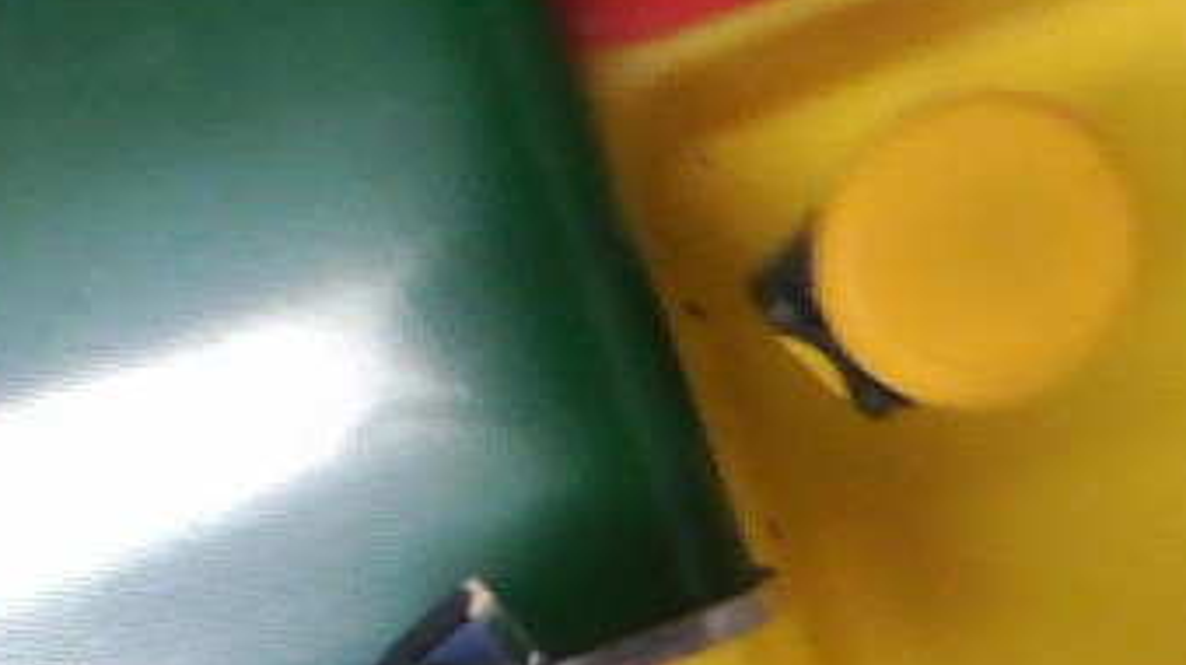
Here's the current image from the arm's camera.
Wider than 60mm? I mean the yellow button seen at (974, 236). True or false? false
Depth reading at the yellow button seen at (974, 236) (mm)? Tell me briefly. Around 193mm.
